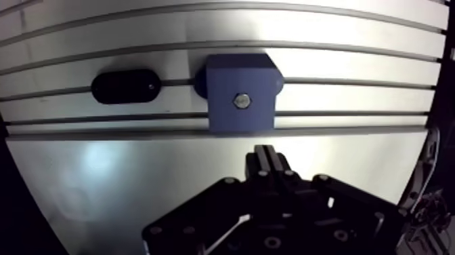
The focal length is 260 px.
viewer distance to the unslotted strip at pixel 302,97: 350 mm
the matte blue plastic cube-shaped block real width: 77 mm
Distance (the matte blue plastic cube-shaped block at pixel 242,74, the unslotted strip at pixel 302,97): 126 mm
